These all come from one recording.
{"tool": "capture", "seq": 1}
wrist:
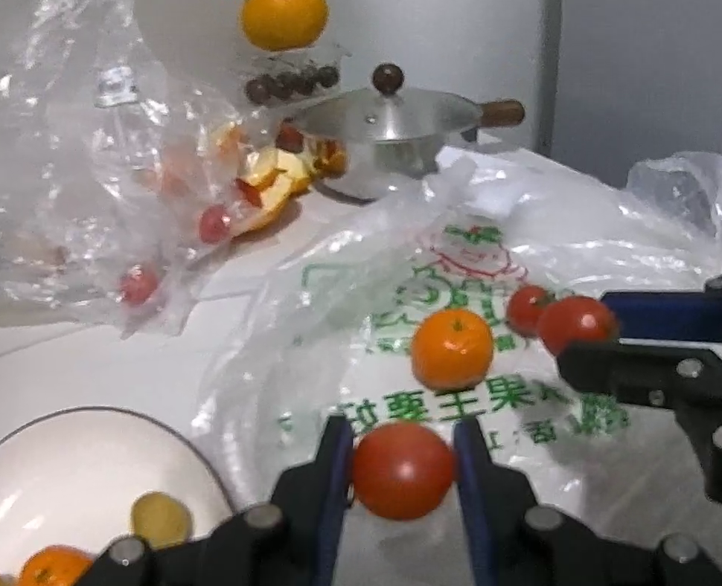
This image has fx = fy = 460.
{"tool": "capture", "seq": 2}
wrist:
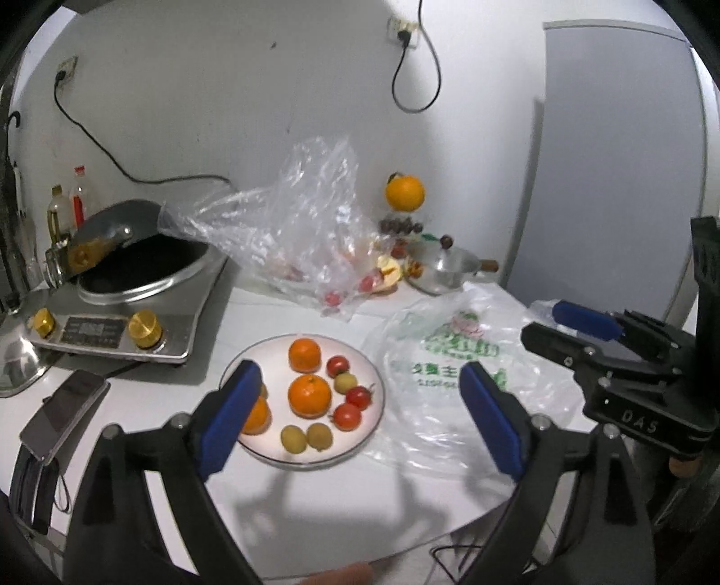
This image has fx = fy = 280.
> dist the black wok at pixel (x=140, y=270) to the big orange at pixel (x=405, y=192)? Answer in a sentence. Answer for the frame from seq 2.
The direct distance between the black wok at pixel (x=140, y=270) and the big orange at pixel (x=405, y=192) works out to 56.1 centimetres.
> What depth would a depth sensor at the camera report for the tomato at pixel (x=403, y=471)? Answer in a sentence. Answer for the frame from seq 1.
In camera coordinates, the tomato at pixel (x=403, y=471) has a depth of 10.6 centimetres.
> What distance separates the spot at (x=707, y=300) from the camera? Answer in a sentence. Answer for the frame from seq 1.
From where the picture was taken, the spot at (x=707, y=300) is about 12.1 centimetres away.
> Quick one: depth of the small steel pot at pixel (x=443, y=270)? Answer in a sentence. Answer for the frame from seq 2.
The small steel pot at pixel (x=443, y=270) has a depth from the camera of 50.2 centimetres.
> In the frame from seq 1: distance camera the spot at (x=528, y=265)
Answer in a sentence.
The z-distance from the camera to the spot at (x=528, y=265) is 25.2 centimetres.
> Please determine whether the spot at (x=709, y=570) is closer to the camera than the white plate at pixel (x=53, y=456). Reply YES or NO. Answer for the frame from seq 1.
YES
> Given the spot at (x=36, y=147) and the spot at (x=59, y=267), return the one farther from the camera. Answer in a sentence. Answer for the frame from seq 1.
As for the spot at (x=36, y=147) and the spot at (x=59, y=267), the farther away is the spot at (x=59, y=267).
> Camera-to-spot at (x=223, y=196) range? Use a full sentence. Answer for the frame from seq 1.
The distance between the camera and the spot at (x=223, y=196) comes out to 32.5 centimetres.
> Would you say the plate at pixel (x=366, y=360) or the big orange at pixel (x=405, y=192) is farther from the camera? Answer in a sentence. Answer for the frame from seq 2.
Looking at the plate at pixel (x=366, y=360) and the big orange at pixel (x=405, y=192), the one further back is the big orange.
